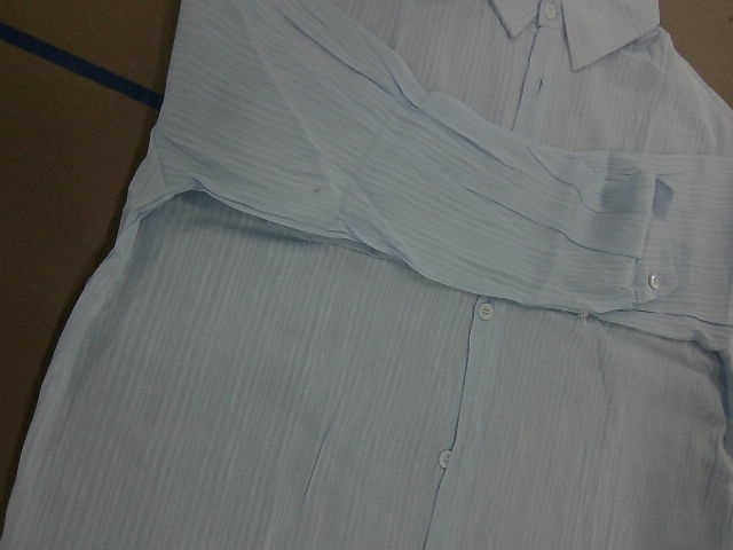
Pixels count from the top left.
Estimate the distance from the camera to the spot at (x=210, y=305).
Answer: Looks like 0.335 m.
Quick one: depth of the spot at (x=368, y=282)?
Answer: The depth is 0.369 m.
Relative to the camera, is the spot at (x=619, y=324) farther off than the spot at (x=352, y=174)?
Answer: yes
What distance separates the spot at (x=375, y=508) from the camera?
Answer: The camera is 0.358 m from the spot at (x=375, y=508).
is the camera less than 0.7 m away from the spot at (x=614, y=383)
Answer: yes
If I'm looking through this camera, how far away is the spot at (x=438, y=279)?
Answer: The spot at (x=438, y=279) sits about 0.385 m away.
